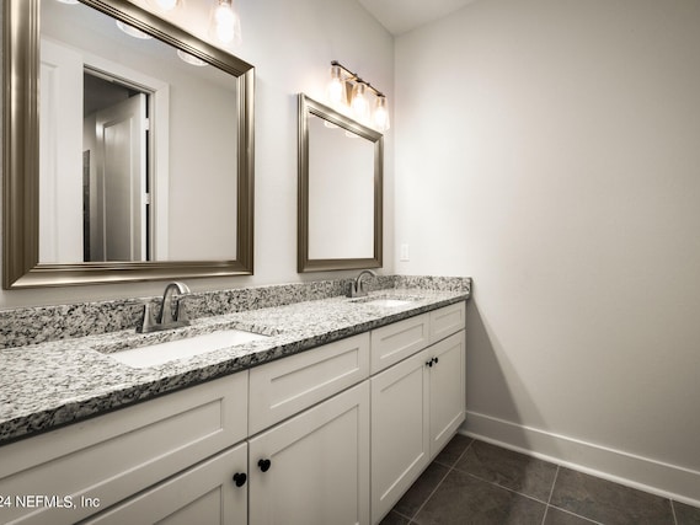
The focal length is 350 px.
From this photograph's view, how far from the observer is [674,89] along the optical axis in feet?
5.16

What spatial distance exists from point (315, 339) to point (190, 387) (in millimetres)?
370

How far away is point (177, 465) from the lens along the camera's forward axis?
28.7 inches

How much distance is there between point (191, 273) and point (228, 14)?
3.23ft

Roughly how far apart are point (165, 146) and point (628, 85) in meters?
2.09

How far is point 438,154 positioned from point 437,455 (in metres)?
1.80

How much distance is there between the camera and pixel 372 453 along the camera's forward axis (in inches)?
50.8

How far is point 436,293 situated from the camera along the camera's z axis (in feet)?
7.08

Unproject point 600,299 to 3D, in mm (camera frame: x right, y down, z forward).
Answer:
(1279, 188, 1765)

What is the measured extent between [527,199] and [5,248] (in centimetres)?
217

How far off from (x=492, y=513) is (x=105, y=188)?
1.92 metres

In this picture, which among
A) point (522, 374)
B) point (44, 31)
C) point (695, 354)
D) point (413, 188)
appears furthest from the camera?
point (413, 188)

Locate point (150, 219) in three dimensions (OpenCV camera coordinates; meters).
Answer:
(-0.68, -0.15, 1.23)

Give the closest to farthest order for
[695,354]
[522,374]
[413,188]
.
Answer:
[695,354], [522,374], [413,188]

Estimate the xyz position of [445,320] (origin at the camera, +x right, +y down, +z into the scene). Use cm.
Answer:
(52, 31, 189)

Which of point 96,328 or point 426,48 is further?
point 426,48

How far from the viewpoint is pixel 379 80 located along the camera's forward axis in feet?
7.76

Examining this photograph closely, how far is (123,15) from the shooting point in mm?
1147

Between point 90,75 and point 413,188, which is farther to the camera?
point 413,188

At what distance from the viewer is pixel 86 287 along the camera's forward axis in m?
1.09

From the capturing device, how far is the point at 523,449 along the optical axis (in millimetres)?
1983

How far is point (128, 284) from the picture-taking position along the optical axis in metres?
1.19

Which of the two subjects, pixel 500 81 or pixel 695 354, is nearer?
pixel 695 354
